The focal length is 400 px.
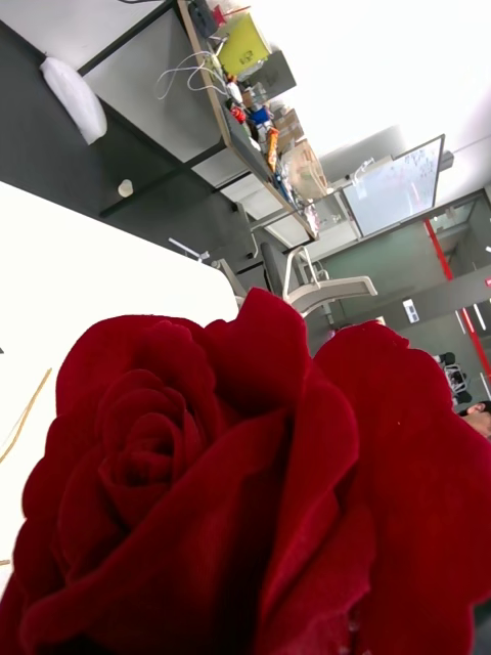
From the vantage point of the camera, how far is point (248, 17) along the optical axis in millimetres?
1821

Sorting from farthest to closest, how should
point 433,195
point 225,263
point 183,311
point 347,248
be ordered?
point 347,248 > point 433,195 > point 225,263 > point 183,311

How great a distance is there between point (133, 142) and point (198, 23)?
83.8 cm

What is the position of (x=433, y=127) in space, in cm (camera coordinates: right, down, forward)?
(151.2, -159.8, 316.5)

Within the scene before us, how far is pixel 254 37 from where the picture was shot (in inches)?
73.73

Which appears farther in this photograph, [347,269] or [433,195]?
[347,269]

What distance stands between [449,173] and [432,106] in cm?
133.9

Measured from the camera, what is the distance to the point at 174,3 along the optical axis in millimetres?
1733

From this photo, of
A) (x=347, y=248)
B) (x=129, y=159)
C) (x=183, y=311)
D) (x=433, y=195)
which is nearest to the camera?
(x=183, y=311)

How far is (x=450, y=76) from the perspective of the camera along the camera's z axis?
2629 mm

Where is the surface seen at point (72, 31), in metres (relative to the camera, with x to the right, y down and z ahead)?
(-0.754, -1.308, 1.747)

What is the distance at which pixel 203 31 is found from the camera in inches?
69.40

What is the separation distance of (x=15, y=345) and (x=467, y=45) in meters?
3.086

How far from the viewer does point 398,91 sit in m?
2.662

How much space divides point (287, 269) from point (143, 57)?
4.511 feet

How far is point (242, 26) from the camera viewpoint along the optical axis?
6.039 ft

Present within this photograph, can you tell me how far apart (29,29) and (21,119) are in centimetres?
43.6

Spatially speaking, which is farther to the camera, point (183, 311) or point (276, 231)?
point (276, 231)

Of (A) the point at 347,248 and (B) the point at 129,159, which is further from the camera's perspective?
(A) the point at 347,248

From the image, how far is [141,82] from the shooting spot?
2.115 meters

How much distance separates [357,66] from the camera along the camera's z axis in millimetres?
2354

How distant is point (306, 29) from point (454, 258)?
11.429 ft

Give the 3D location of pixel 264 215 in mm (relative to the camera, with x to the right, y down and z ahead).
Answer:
(218, -1161, 4146)
